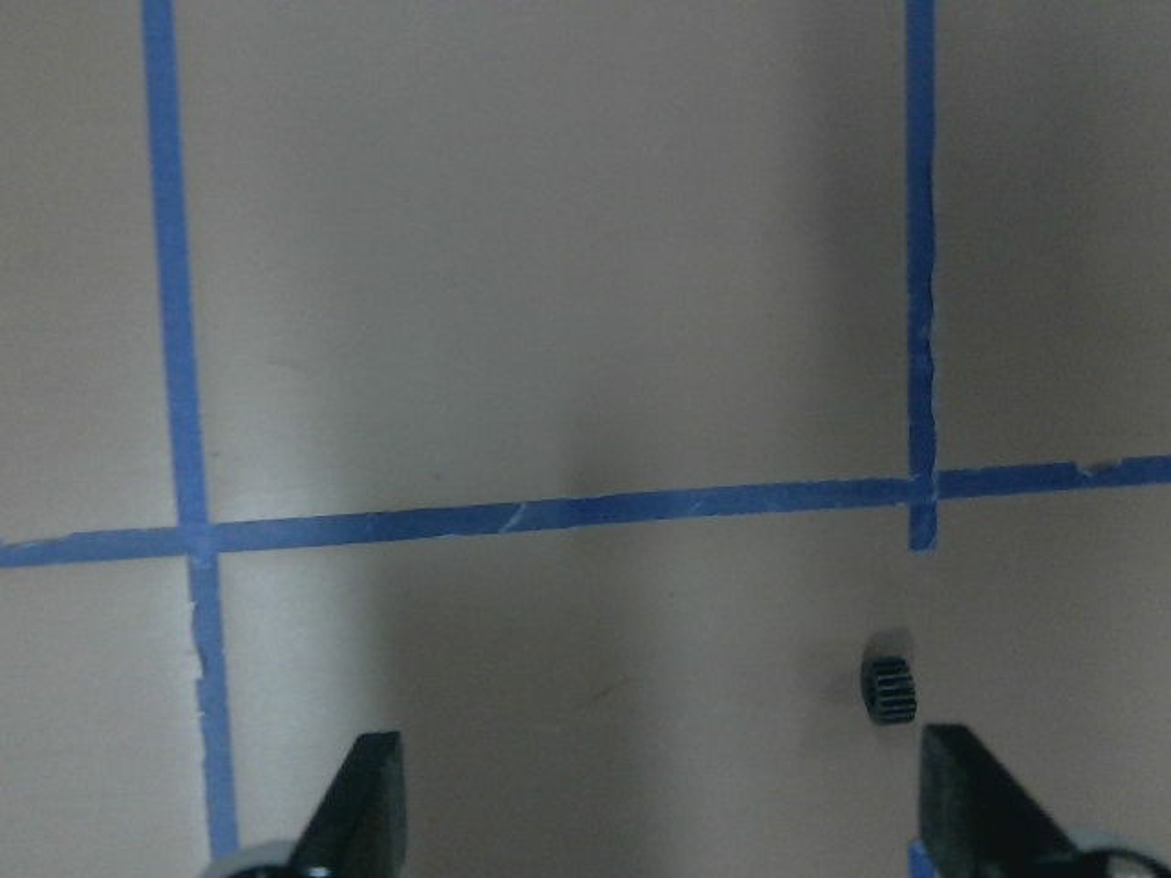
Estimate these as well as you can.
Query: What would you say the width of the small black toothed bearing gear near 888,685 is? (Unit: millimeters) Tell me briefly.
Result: The small black toothed bearing gear near 888,685 is roughly 17 mm across.
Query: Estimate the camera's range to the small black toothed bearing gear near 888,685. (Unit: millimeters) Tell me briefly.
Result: The small black toothed bearing gear near 888,685 lies at roughly 291 mm from the camera.
